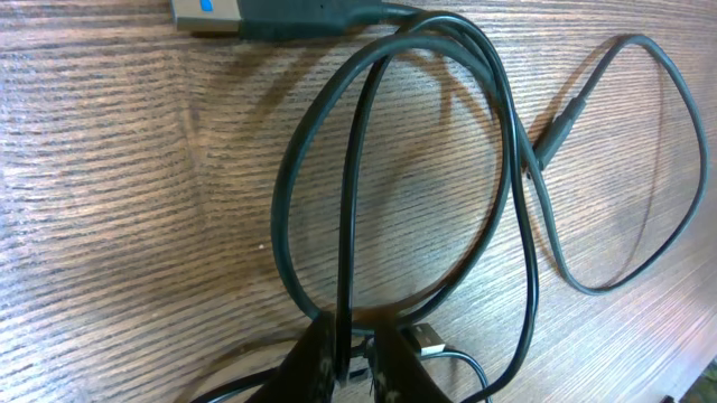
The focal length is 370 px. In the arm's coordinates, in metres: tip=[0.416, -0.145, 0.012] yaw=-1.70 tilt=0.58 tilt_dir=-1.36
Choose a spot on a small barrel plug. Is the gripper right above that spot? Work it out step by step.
Small barrel plug: at (559, 119)
Where the gripper would land: (312, 288)
Error right in the image ≈ 0.124 m
Error up in the image ≈ 0.051 m
Image right, in the arm's axes = (cos(yaw), sin(yaw)) = (cos(-1.70), sin(-1.70)) = (-0.129, -0.992)
Image up, in the arm's axes = (-sin(yaw), cos(yaw)) = (0.992, -0.129)
Move = error right · image right + error up · image up = 0.124 · (-0.129, -0.992) + 0.051 · (0.992, -0.129) = (0.035, -0.130) m
Goal = tip + move = (0.416, -0.145) + (0.035, -0.130) = (0.451, -0.275) m
Length of the move = √(0.035² + (-0.130)²) = 0.135 m
Lined up (within 0.02 m)? 0.135 ≥ 0.02, so no
